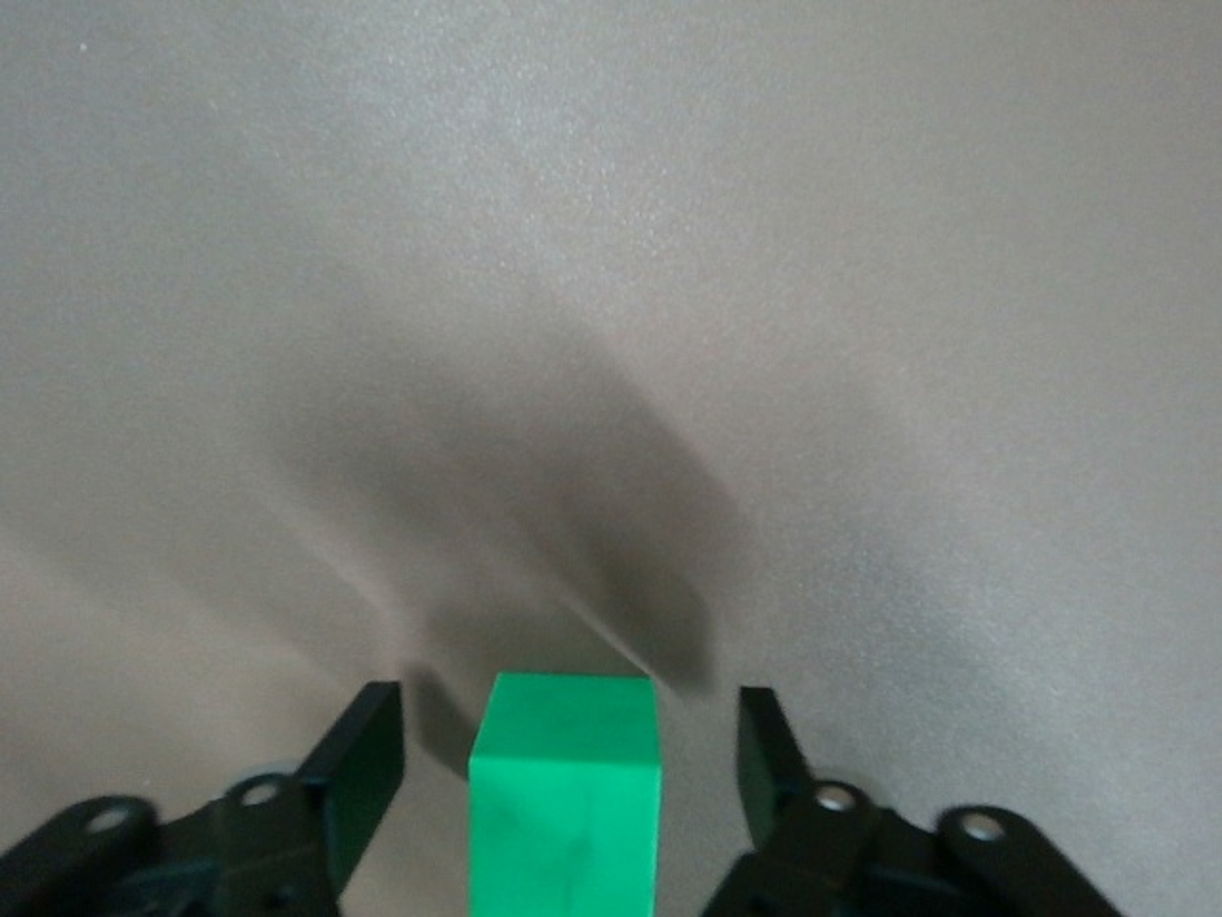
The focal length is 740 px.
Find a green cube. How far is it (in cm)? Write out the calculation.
Pixel: (568, 791)
Opposite edges: (468, 794), (661, 794)
Size in the image = 661 - 468 = 193 px
Real size ~ 3.2 cm
Distance from the camera = focal length * real size / size in the image = 740 * 3.2 / 193 = 12.3 cm
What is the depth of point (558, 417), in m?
0.145
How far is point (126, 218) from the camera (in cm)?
13.9
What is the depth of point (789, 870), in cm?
8.8
